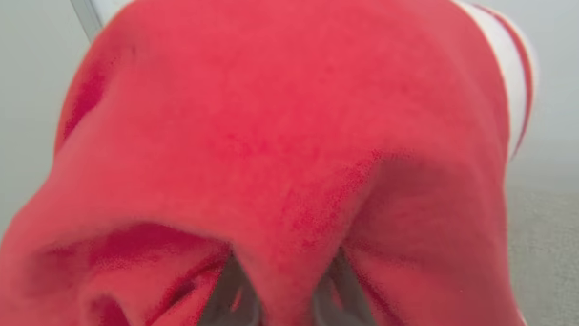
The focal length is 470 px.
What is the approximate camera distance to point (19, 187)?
50.0 centimetres

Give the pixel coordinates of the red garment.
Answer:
(272, 127)

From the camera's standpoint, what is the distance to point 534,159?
20.58 inches

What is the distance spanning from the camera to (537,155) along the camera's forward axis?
51.8 cm

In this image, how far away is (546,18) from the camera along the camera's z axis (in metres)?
0.432

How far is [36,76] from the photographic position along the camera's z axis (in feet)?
1.670

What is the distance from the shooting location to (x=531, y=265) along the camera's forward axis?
1.039ft

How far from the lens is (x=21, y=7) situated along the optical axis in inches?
19.03

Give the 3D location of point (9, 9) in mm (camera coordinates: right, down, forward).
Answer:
(-272, -148, 472)

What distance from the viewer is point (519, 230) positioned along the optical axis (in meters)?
0.345

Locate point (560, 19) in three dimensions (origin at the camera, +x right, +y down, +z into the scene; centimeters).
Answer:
(24.7, -13.1, 42.8)
